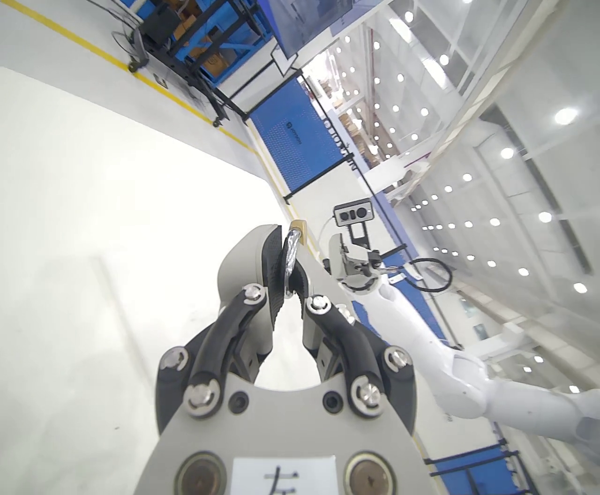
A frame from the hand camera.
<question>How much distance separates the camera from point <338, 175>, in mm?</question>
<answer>3175 mm</answer>
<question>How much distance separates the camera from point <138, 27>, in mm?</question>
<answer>1553 mm</answer>
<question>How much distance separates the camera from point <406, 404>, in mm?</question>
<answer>62 mm</answer>
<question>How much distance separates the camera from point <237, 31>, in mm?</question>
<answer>2070 mm</answer>
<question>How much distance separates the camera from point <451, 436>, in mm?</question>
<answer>2981 mm</answer>
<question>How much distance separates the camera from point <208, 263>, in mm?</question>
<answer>345 mm</answer>
